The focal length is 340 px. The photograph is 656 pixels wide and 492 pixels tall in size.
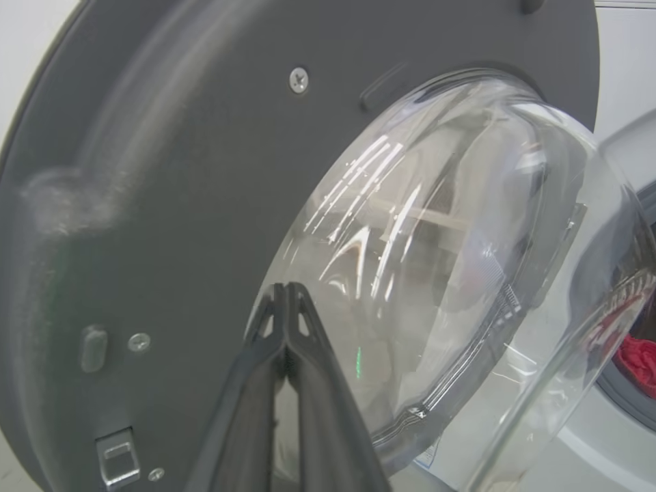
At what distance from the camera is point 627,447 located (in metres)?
0.419

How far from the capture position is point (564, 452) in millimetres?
469

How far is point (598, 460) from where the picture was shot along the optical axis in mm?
442

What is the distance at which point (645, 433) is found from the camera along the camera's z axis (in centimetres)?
41.1

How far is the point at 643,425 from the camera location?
411 mm

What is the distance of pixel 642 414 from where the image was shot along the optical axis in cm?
41.0
